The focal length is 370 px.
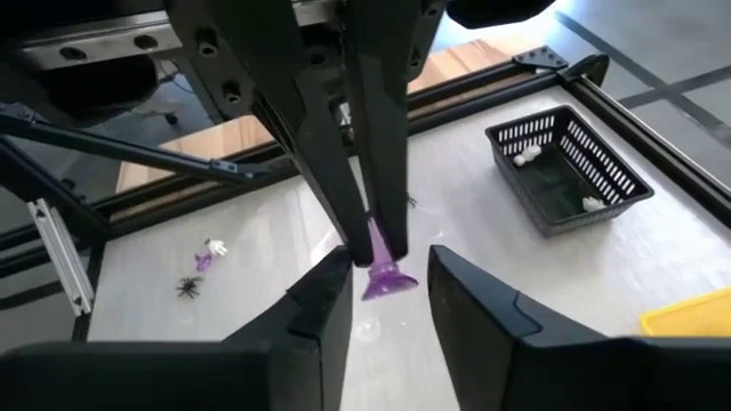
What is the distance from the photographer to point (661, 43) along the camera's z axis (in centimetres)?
195.9

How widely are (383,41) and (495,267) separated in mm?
360

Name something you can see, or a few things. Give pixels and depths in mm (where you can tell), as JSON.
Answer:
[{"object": "purple trinket", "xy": [385, 279]}, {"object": "black basket", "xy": [560, 192], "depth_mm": 444}]

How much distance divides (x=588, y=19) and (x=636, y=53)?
16.61 inches

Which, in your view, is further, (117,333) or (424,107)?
(424,107)

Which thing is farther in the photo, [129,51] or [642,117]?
[642,117]

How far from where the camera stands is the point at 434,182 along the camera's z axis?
1.630ft

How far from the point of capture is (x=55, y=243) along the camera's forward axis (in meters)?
0.460

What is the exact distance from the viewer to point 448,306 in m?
0.089

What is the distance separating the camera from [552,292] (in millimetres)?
379

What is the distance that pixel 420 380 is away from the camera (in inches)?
13.83

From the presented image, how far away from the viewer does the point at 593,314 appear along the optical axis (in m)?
0.359

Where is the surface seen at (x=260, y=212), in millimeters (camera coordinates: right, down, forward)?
(-140, 12, 516)

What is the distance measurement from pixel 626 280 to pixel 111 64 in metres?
0.451

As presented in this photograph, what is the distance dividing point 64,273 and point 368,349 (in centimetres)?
39.4

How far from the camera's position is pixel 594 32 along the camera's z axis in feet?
6.995

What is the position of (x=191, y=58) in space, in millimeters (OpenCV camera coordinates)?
(-46, -39, 99)

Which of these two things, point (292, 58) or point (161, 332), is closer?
point (292, 58)
